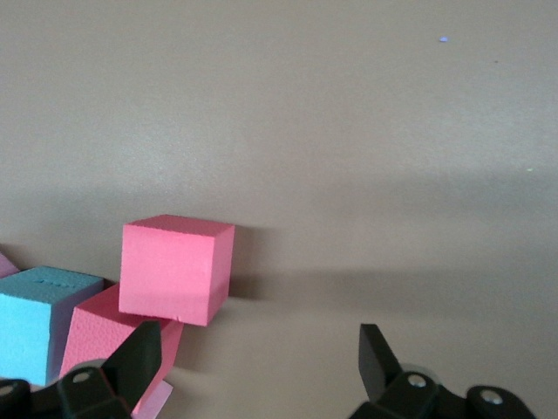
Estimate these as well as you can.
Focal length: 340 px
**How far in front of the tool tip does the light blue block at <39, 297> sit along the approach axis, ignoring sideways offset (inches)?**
Around 2.7 in.

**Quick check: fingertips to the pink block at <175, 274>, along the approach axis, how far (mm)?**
Around 52 mm.

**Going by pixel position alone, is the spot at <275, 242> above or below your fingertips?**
Above.

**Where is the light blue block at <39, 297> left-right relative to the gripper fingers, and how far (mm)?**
Left by 159 mm.

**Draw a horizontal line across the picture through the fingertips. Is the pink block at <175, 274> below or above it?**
Above.

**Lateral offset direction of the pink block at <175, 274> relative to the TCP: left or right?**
Left.

